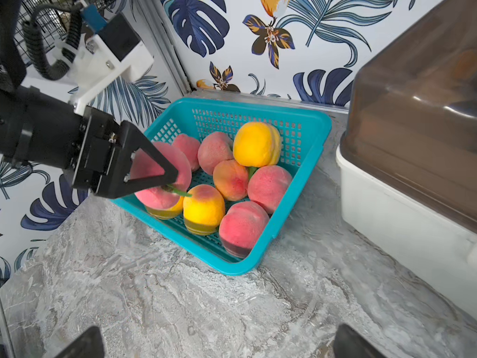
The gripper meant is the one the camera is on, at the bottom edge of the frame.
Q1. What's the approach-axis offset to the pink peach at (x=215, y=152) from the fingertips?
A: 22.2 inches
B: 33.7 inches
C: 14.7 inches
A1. C

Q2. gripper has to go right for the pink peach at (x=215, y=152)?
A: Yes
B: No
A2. B

